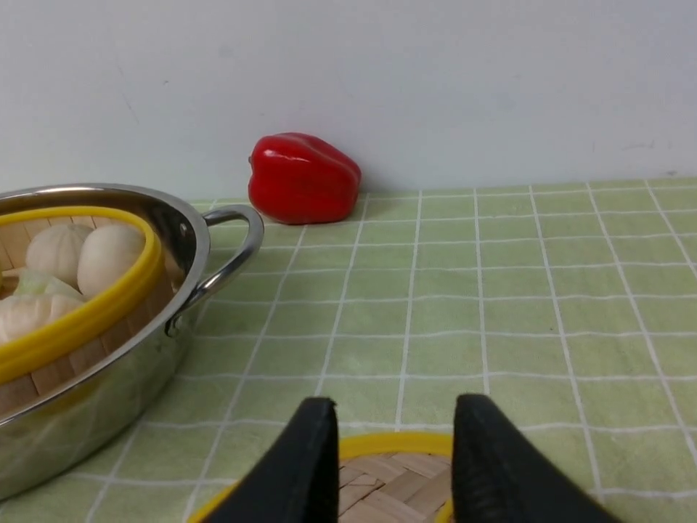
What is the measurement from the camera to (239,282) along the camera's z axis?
1.561 feet

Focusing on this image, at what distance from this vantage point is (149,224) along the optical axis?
434 mm

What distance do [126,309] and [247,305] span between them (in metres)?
0.121

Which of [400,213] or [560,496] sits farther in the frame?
[400,213]

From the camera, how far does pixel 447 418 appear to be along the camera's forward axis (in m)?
0.326

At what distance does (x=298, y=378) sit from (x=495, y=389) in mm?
111

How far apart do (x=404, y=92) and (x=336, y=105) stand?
5.8 cm

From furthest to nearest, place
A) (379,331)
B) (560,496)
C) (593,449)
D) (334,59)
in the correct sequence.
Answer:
(334,59) → (379,331) → (593,449) → (560,496)

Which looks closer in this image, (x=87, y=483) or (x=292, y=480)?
(x=292, y=480)

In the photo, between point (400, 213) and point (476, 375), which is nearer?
point (476, 375)

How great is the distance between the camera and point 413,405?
13.37 inches

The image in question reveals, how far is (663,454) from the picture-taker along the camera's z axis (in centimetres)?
28.8

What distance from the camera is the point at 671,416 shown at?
306mm

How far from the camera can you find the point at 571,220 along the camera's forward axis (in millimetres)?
483

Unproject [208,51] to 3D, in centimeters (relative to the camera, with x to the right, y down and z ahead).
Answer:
(-11.1, -16.8, 53.5)

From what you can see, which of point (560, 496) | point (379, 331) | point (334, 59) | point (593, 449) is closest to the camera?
point (560, 496)

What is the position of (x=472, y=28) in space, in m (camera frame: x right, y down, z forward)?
(0.091, -0.172, 0.487)

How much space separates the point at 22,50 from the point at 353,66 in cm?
27.7

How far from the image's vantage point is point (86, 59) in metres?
0.557

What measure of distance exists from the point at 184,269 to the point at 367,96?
22.6 cm

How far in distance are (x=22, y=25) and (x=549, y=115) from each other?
0.429 m

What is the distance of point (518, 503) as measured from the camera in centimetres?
7.9

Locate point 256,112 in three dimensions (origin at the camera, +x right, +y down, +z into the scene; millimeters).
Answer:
(-77, -125, 559)
